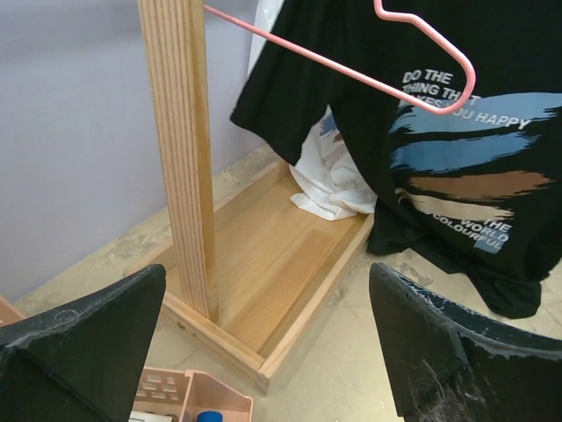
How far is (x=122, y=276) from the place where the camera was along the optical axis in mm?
503

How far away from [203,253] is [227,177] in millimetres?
403

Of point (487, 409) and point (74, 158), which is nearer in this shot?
point (487, 409)

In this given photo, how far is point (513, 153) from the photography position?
0.432 meters

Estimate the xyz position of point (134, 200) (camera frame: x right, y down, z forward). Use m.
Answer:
(-0.250, -0.023, 0.564)

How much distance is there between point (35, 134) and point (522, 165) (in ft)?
1.960

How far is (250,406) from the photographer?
353 mm

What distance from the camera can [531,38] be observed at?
0.368 metres

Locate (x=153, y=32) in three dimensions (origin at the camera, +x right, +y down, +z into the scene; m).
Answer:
(-0.090, -0.123, 0.230)

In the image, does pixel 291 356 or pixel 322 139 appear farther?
pixel 322 139

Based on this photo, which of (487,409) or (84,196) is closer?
(487,409)

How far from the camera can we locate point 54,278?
1.594 ft

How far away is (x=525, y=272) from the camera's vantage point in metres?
0.521

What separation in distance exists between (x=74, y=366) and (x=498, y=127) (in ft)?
1.615

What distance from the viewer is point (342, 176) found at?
0.674 m

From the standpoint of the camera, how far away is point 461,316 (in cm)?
8.7

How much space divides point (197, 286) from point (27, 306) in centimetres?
25.5

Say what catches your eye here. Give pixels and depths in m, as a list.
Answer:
- t-shirt (475,132): 0.444 m
